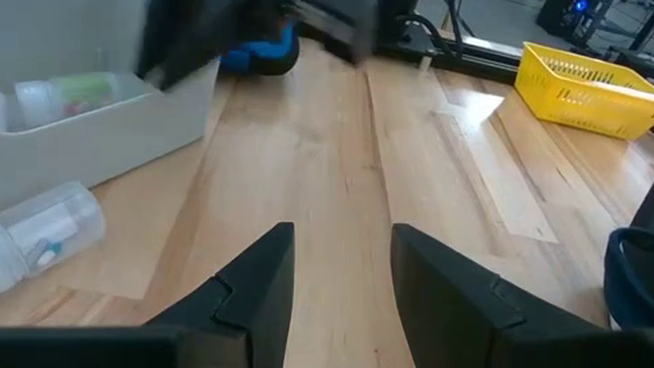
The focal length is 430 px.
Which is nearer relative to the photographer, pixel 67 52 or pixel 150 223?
pixel 150 223

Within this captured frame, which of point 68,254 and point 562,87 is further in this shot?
point 562,87

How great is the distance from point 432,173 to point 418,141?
0.149 feet

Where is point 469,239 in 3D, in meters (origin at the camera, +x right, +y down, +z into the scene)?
(0.100, 0.039, 0.310)

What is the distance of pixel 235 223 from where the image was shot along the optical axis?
0.873ft

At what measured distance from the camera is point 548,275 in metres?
0.301

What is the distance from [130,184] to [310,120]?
16.7 cm

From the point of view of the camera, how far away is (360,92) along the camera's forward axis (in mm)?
450

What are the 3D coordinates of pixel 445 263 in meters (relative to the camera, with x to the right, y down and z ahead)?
(0.023, 0.015, 0.084)

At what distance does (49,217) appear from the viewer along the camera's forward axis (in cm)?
20.8

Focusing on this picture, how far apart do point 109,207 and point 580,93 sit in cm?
48.0

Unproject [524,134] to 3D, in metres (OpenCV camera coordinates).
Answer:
(0.211, -0.053, 0.467)

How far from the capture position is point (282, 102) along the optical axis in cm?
39.3

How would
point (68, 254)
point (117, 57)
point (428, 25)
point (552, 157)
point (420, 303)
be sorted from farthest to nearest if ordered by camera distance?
point (428, 25) → point (552, 157) → point (117, 57) → point (68, 254) → point (420, 303)

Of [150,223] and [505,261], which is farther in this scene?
[505,261]

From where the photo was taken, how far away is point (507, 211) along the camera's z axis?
34.7 centimetres

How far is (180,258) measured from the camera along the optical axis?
23.6 centimetres

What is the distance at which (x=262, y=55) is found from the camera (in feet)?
1.238

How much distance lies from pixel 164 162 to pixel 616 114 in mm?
487

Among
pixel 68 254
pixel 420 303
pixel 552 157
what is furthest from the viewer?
pixel 552 157

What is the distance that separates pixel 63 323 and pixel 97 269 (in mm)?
32

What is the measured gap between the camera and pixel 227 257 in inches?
9.63

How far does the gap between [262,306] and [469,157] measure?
36.7 centimetres
